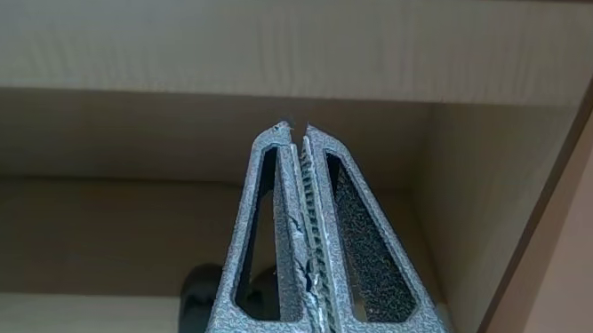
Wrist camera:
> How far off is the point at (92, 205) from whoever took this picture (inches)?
55 inches
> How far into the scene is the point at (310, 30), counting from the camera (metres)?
0.71 metres
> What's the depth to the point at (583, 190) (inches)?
32 inches
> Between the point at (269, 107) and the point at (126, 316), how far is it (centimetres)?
58 centimetres
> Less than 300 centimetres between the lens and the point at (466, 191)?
yes
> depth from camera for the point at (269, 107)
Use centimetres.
139 centimetres
